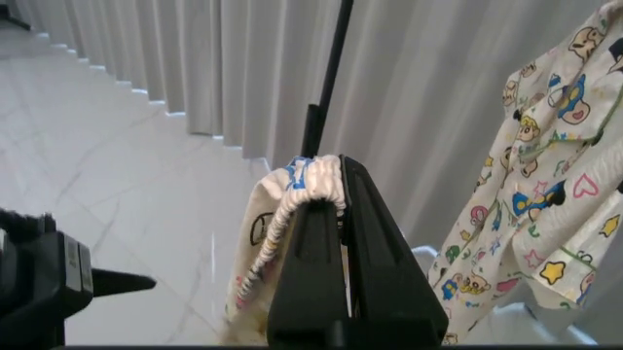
The distance from the camera to the point at <212, 153> is 1.70 m.
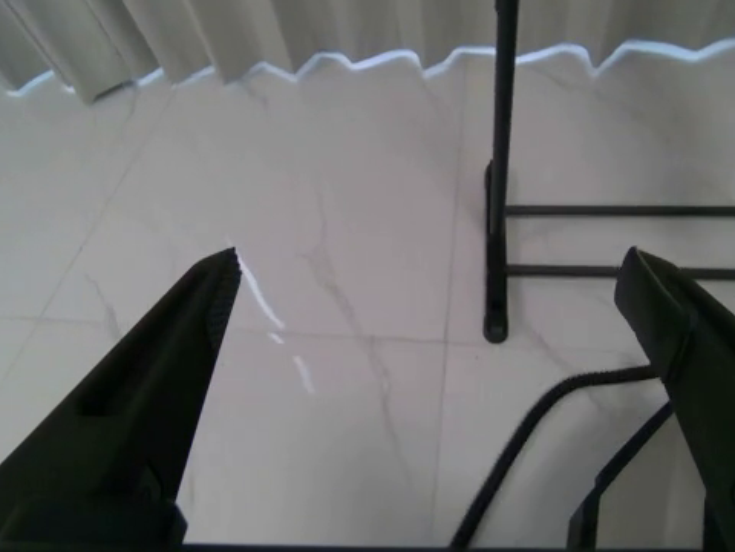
The distance from the camera to the point at <515, 420> is 0.73 m.
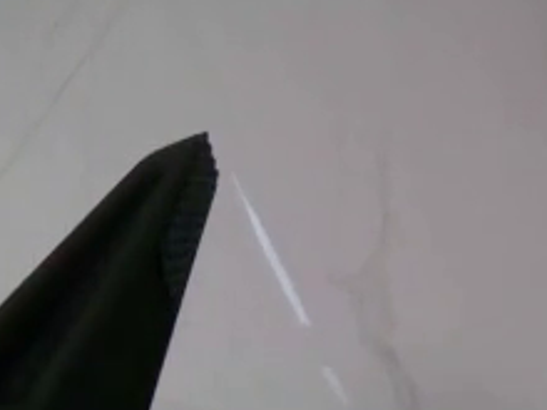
The distance from the camera to the point at <406, 108> is 1.01 m.
